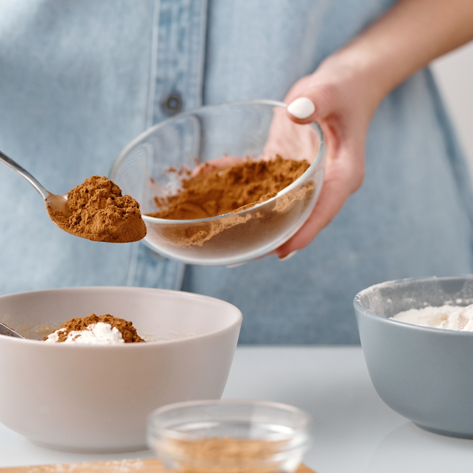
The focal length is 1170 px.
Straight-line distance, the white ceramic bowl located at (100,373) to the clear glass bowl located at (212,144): 213 mm.
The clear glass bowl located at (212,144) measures 118 mm across.
